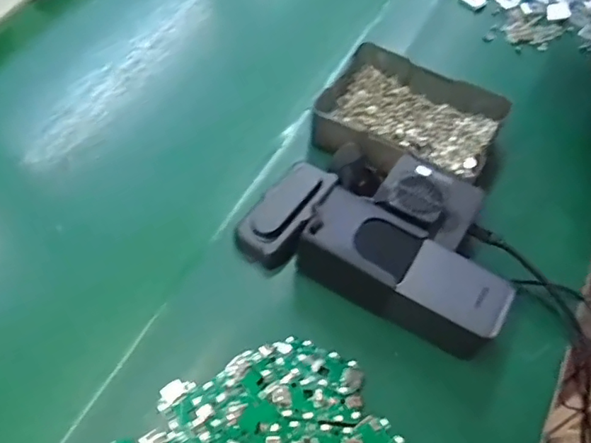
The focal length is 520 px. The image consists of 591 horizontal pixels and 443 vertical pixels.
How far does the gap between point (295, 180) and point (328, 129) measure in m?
0.058

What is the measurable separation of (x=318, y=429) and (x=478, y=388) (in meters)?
0.127

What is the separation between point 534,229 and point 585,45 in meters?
0.279

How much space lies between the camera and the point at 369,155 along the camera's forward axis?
478 mm

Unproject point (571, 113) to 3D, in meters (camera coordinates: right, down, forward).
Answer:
(0.283, -0.109, 0.553)

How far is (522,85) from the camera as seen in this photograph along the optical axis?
0.566 m

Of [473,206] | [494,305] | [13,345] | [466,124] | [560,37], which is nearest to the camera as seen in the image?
[494,305]

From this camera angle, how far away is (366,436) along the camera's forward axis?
361 mm

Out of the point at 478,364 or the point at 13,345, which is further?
the point at 13,345

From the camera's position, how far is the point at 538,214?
509mm

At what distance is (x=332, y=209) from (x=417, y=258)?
0.245 ft

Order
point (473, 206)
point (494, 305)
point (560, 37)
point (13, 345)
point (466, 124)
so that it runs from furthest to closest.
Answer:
point (13, 345) → point (560, 37) → point (466, 124) → point (473, 206) → point (494, 305)

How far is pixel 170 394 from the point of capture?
373 mm

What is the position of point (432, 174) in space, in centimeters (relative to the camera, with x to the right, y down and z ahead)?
(11.4, -3.8, 44.5)

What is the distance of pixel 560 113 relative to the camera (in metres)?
0.550

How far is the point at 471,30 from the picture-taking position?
633 mm

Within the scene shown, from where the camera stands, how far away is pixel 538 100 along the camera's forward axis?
557mm

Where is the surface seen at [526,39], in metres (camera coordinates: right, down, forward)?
(0.267, -0.208, 0.625)

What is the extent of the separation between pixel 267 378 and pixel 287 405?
2.6 cm

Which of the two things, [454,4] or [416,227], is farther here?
[454,4]

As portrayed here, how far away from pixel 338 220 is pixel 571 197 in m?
0.260

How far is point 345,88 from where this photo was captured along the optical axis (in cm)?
54.0

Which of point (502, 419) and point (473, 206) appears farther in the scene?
point (473, 206)
